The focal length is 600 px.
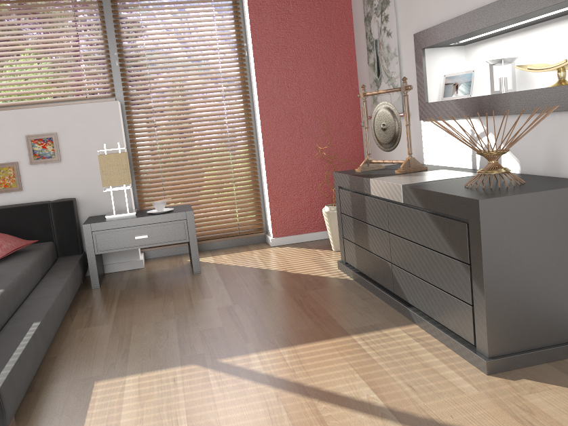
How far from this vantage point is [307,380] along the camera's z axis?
85.8 inches

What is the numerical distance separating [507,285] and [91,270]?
2.70 meters

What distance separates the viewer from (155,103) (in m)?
4.58

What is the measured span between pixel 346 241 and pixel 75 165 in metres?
1.99

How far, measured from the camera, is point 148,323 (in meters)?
3.05

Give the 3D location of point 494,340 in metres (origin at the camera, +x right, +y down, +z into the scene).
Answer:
(0.73, 0.44, 2.07)

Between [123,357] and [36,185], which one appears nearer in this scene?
[123,357]

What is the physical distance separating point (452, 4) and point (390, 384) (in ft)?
6.64

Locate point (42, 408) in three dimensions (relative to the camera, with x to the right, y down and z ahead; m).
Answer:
(-0.87, 0.70, 2.18)

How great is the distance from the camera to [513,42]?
3040 millimetres

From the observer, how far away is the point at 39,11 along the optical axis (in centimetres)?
428

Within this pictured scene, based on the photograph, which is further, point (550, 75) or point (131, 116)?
point (131, 116)

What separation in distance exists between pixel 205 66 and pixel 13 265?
6.85ft

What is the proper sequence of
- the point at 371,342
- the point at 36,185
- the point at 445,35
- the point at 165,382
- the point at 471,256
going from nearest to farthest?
the point at 471,256, the point at 165,382, the point at 371,342, the point at 445,35, the point at 36,185

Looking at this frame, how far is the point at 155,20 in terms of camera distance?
451cm

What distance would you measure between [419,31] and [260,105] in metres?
1.42

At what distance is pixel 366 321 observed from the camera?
273 centimetres

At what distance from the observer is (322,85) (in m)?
4.59

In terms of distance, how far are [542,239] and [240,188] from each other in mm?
2961

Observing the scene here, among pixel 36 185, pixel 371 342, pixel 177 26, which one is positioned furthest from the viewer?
pixel 177 26

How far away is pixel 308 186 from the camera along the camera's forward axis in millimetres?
4664

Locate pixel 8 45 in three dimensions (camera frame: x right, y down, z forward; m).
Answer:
(-1.97, -1.20, 4.32)

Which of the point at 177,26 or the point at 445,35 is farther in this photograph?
the point at 177,26
